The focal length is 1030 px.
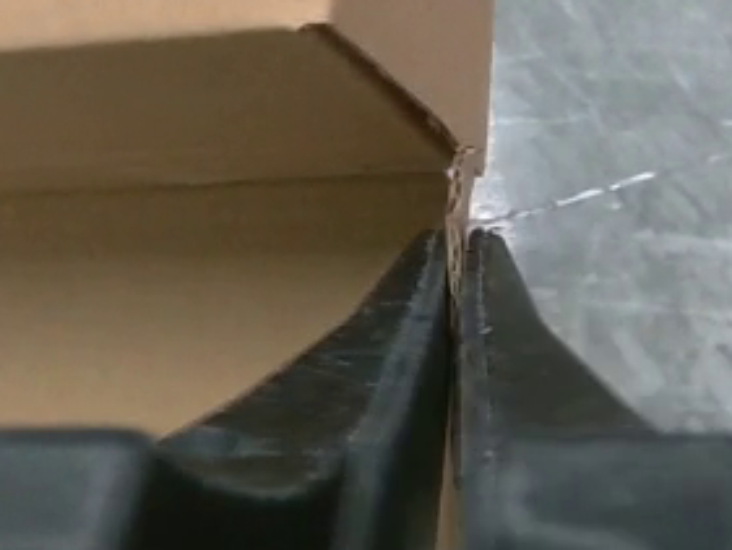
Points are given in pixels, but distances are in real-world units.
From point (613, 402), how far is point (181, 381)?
0.099 metres

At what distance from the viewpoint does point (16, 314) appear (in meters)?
0.186

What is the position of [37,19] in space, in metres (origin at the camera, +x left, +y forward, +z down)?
(0.040, 0.127, -0.031)

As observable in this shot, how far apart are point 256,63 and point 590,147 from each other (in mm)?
297

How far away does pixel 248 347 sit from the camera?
0.169 m

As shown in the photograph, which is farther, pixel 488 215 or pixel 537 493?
pixel 488 215

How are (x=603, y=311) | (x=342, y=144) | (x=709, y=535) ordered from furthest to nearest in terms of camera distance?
(x=603, y=311) → (x=342, y=144) → (x=709, y=535)

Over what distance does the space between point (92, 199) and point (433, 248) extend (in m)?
0.072

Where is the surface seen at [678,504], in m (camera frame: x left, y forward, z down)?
(-0.010, 0.034, 0.007)

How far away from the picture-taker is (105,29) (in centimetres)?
12.3

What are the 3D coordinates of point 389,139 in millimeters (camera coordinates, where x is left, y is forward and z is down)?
(-3, 147, -20)

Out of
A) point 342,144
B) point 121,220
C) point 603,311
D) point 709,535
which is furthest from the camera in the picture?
point 603,311

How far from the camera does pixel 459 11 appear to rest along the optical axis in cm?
15.6

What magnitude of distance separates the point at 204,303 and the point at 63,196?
0.115ft

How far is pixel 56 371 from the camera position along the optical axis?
18.2 cm

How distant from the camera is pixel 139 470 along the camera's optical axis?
43 millimetres

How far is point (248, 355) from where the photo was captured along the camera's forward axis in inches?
6.65

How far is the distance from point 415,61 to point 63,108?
0.049 metres

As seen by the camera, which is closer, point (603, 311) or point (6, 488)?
point (6, 488)

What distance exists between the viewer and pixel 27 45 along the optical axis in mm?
127

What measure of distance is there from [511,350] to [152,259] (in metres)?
0.093

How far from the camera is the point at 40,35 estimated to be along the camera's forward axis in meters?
0.126

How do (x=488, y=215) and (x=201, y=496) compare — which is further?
(x=488, y=215)
